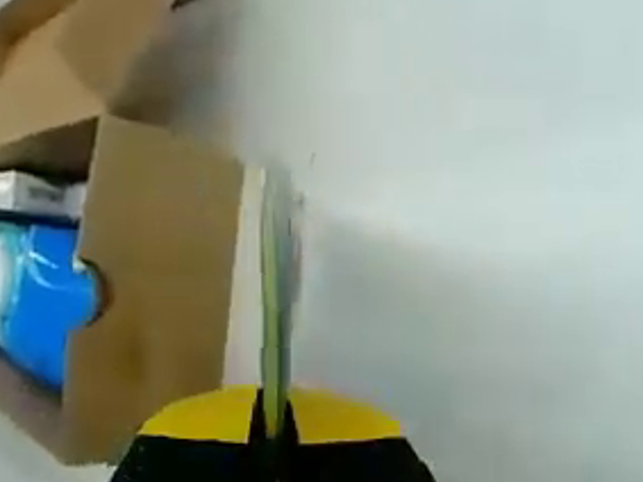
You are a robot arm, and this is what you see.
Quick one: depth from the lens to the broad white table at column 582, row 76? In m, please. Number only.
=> 0.183
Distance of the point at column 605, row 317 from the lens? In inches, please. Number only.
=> 6.7
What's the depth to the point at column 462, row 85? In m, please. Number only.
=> 0.214
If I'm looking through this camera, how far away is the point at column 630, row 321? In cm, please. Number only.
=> 16.5
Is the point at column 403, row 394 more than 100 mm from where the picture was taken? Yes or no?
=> Yes.
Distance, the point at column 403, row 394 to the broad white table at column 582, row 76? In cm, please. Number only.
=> 16.4
